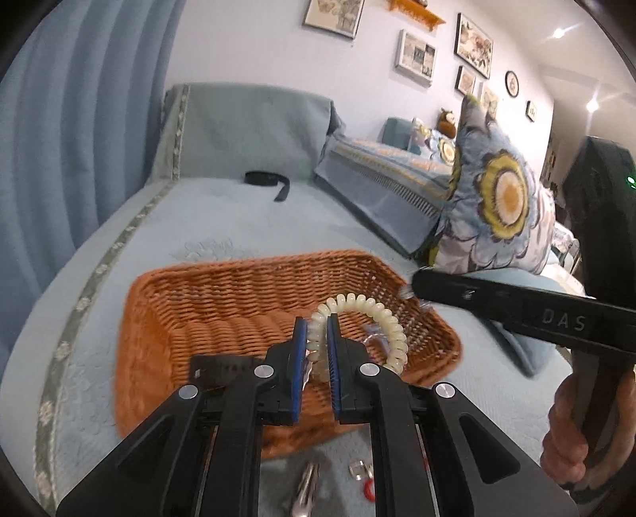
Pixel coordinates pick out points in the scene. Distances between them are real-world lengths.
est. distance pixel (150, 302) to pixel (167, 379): 77 millimeters
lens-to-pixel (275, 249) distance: 428 millimeters
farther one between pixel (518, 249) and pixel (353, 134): pixel (353, 134)
